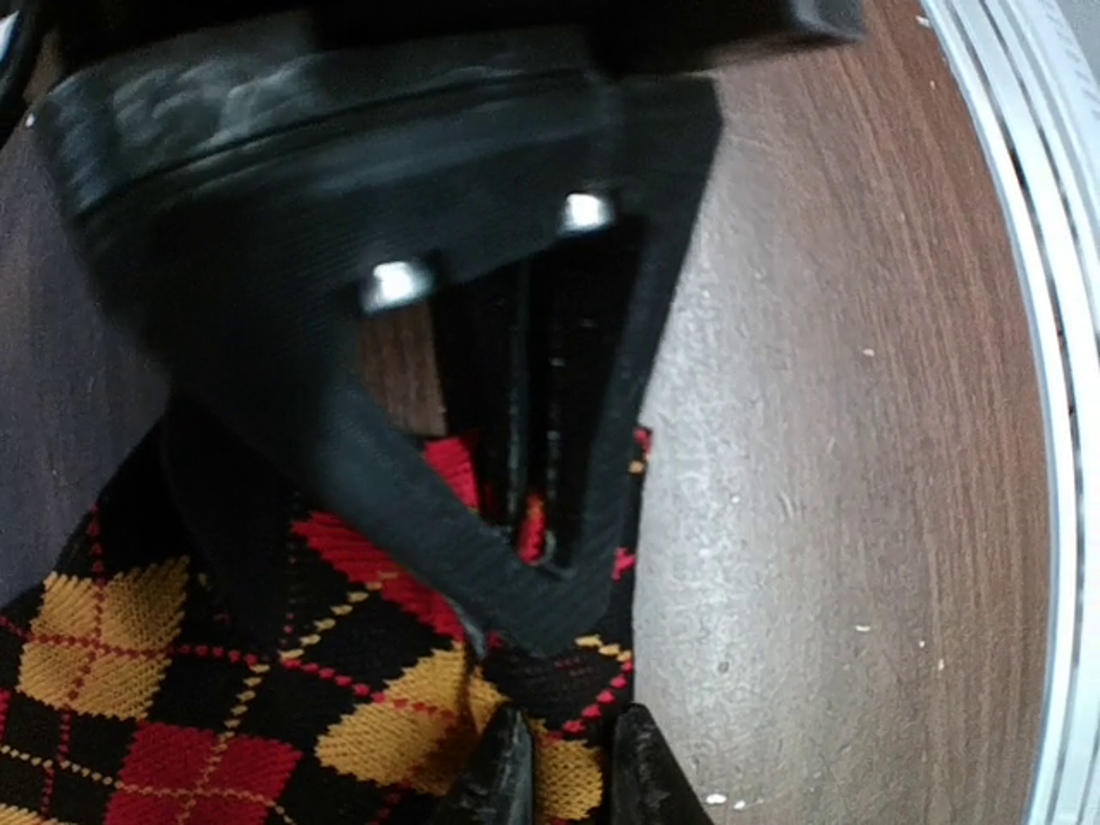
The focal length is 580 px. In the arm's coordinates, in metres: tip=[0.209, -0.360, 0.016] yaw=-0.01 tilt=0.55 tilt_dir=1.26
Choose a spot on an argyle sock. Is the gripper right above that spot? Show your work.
Argyle sock: at (172, 690)
Going straight down, the gripper lands at: (571, 730)
Gap right in the image: about -0.075 m
Gap up in the image: about 0.003 m
Image right, in the arm's axes = (cos(yaw), sin(yaw)) = (cos(-0.01), sin(-0.01)) = (1.000, -0.010)
Image up, in the arm's axes = (-sin(yaw), cos(yaw)) = (0.010, 1.000)
Move = gap right * image right + gap up * image up = -0.075 * (1.000, -0.010) + 0.003 * (0.010, 1.000) = (-0.075, 0.004) m
Target = tip + move = (0.209, -0.360) + (-0.075, 0.004) = (0.134, -0.356) m
Length of the move = sqrt((-0.075)^2 + 0.004^2) = 0.075 m
Lined up (within 0.02 m)? 0.075 >= 0.02, so no
